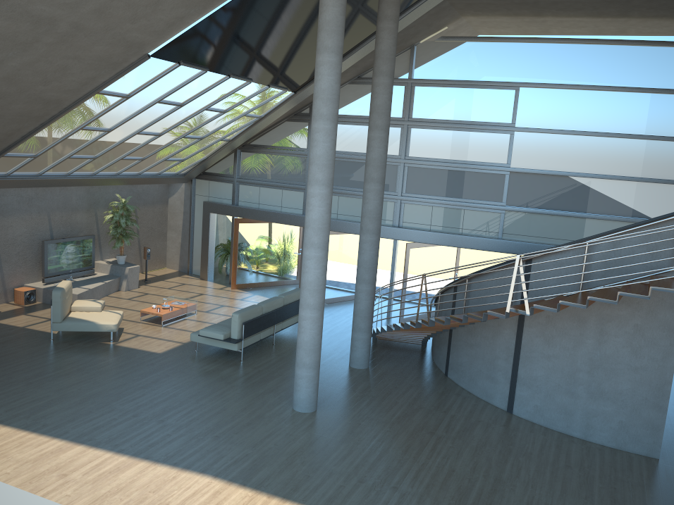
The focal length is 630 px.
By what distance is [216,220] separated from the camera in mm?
19816

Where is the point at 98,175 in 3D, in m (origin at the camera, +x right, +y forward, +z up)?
(-5.58, 14.64, 1.81)

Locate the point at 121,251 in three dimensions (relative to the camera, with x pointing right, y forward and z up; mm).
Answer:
(-5674, 16489, 18)

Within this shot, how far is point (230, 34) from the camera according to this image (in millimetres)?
10230

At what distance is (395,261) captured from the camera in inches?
605

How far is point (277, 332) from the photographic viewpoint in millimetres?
13539

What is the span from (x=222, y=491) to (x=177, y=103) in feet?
25.5

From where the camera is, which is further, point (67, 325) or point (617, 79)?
point (617, 79)

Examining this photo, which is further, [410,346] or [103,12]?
[410,346]

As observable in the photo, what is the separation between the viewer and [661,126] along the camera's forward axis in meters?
13.2

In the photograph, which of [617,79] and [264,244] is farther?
[264,244]

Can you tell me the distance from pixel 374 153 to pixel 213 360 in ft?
15.7

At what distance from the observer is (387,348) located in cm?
1303

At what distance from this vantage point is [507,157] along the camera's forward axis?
554 inches

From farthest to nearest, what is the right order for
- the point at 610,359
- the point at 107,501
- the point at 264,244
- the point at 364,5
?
1. the point at 264,244
2. the point at 364,5
3. the point at 610,359
4. the point at 107,501

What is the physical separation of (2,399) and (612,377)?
8.91m

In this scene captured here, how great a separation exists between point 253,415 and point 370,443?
184 centimetres

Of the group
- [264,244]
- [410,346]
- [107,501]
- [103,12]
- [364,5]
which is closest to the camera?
[107,501]

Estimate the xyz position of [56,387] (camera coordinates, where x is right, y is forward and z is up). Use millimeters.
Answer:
(-4396, 9789, -2118)

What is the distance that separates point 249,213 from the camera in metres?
16.9

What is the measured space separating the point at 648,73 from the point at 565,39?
187 cm

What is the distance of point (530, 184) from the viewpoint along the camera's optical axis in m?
14.0

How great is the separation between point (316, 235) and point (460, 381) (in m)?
4.11
